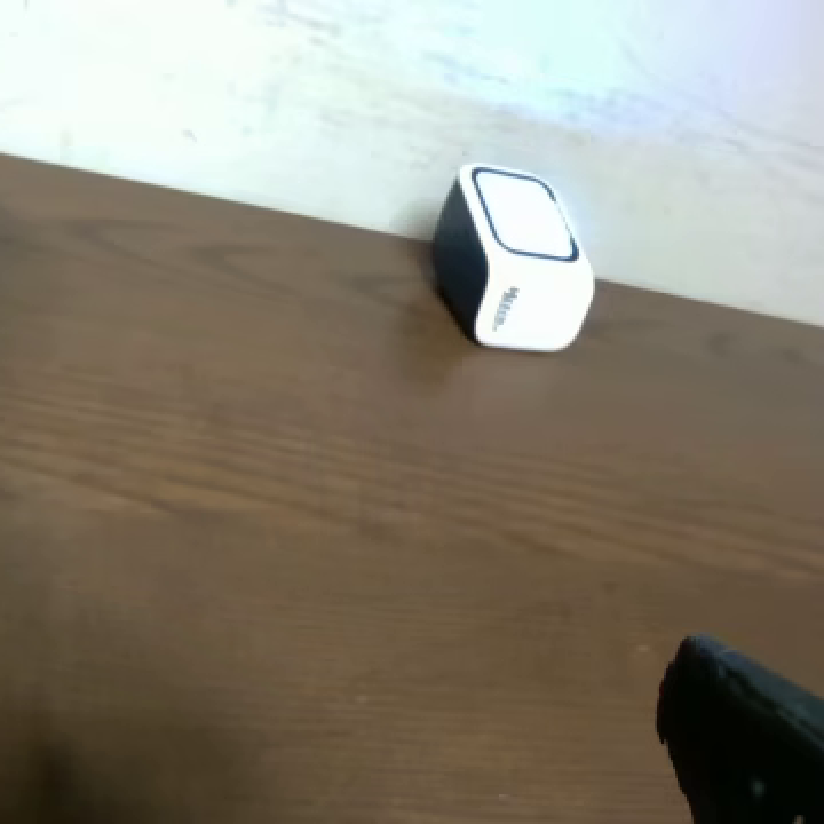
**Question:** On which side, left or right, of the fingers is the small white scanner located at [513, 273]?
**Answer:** Compared with the jaws, the small white scanner located at [513, 273] is off to the right.

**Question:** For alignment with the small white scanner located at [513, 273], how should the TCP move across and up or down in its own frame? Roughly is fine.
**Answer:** The sideways and vertical offset from the gripper's axis to the small white scanner located at [513, 273] is 5 inches right and 2 inches down.

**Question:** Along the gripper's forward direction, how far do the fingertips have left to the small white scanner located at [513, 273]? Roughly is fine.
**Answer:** The forward offset of the small white scanner located at [513, 273] from the gripper's fingertips along the gripper's pointing direction is 16 inches.

